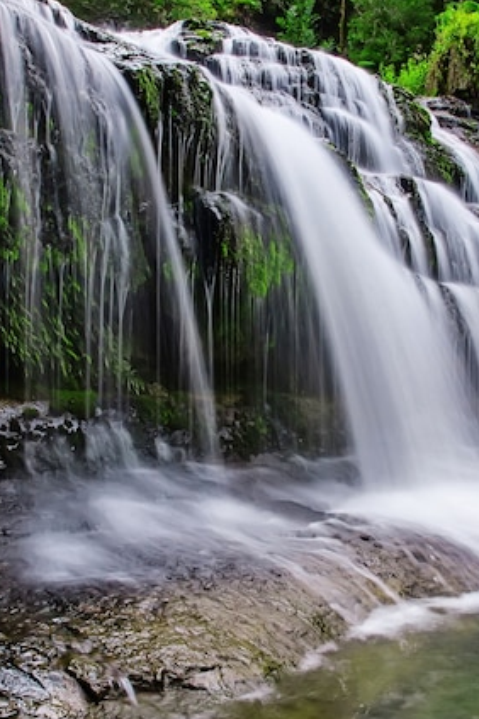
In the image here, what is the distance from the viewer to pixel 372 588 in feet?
12.5

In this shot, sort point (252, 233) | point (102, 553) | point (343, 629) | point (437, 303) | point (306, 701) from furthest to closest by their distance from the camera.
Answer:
point (437, 303) > point (252, 233) > point (102, 553) > point (343, 629) > point (306, 701)

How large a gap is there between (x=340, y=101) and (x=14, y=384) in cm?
778

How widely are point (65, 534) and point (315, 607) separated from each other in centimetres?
171

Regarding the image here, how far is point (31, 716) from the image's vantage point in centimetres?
243

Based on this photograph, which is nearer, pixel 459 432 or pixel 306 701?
pixel 306 701

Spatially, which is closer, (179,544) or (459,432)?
(179,544)

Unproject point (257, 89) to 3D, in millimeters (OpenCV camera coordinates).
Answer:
(268, -3829, 10508)

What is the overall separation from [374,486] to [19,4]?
239 inches

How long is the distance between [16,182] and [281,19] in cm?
2050

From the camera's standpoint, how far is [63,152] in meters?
6.44

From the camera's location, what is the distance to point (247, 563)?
3.88 meters

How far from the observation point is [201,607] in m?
3.25

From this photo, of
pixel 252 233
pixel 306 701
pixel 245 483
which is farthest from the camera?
pixel 252 233

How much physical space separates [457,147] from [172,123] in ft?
21.5

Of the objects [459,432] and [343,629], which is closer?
[343,629]

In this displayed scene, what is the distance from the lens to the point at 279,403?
7.28m

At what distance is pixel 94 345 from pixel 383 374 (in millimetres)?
3124

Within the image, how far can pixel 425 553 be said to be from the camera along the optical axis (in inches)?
170

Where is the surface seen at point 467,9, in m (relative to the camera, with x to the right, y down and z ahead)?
(5.85, -8.90, 18.67)

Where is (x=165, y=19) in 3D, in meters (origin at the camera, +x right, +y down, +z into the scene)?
(-1.75, -8.15, 18.05)

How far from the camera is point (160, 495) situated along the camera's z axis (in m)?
5.53

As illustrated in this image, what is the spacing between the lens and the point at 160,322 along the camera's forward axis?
6859mm
